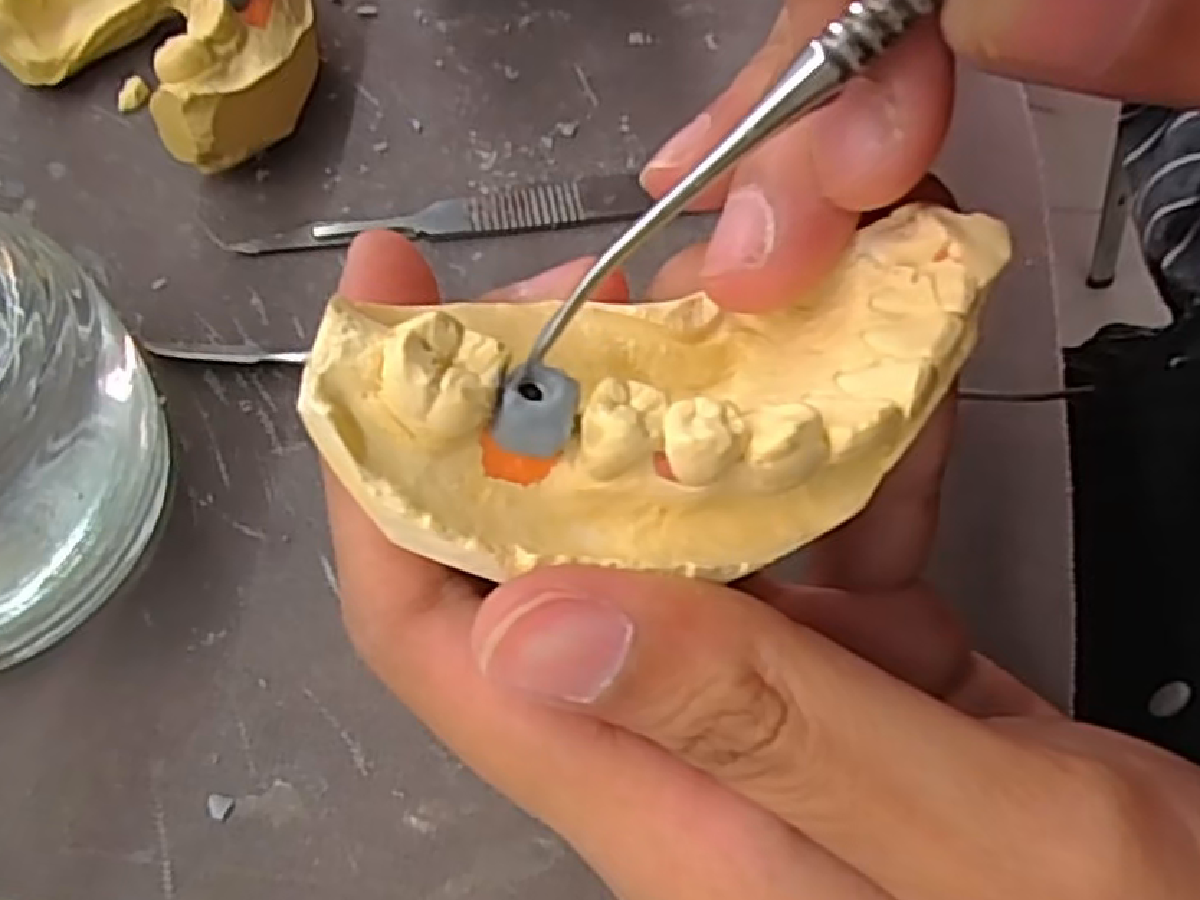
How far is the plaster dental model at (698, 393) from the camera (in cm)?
9.2
